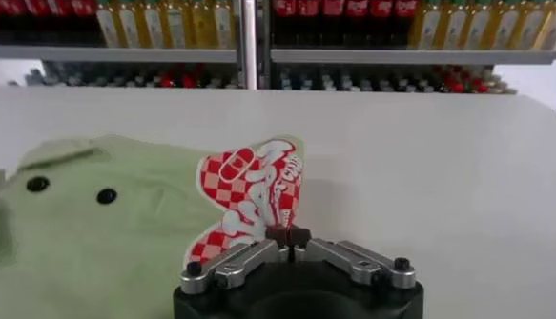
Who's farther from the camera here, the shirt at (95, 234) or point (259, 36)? point (259, 36)
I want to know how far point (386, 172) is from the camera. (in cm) 31
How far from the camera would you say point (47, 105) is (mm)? 449
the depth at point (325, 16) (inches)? 37
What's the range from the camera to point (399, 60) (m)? 0.97
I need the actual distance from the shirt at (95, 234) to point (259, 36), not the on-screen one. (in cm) 76
